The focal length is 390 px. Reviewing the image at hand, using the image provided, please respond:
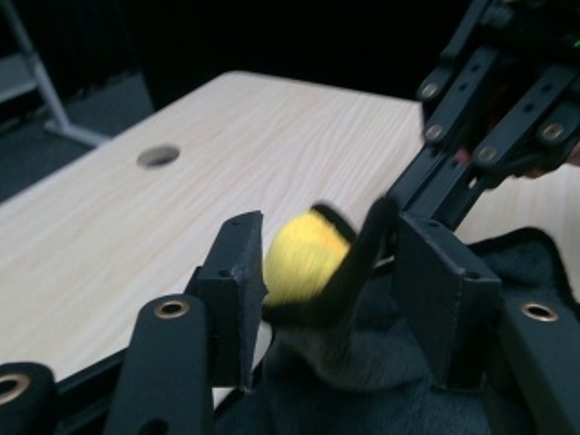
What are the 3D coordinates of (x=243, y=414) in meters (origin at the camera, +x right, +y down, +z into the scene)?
(-0.026, 0.113, 0.225)

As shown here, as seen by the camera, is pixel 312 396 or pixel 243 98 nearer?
pixel 312 396

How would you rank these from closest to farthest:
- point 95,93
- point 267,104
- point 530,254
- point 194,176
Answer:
1. point 530,254
2. point 194,176
3. point 267,104
4. point 95,93

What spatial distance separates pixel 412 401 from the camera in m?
0.224

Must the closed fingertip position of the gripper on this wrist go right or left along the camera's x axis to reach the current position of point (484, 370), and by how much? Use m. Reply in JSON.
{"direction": "right", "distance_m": 0.025}

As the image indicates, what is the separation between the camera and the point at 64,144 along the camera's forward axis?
188.5cm

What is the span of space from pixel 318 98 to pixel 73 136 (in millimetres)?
1704

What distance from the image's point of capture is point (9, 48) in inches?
72.85

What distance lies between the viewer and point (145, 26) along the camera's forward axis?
139.2cm

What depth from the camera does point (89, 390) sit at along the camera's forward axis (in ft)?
0.207

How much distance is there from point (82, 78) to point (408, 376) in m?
2.526

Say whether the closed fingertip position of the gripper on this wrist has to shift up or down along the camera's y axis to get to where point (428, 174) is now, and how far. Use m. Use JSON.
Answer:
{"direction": "up", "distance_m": 0.023}

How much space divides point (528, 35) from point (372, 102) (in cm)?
39.5

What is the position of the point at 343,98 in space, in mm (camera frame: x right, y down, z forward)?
(76, -167, 550)

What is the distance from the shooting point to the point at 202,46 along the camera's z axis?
4.820ft

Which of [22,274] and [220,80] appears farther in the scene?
[220,80]

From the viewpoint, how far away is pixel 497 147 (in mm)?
142

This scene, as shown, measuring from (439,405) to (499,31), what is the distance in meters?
0.195

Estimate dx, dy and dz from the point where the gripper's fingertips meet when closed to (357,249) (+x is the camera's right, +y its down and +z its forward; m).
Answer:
(0.013, 0.005, 0.030)

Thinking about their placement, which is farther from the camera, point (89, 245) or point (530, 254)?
point (89, 245)

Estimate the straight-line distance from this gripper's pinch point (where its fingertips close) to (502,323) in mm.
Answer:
52

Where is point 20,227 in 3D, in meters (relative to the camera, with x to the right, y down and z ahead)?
(-0.258, 0.010, 0.376)

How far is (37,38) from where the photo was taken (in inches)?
77.79

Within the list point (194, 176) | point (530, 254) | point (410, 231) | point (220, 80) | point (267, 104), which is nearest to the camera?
point (410, 231)

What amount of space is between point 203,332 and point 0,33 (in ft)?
7.684

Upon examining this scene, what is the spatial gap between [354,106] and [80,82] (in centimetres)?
222.3

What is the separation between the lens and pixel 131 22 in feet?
4.499
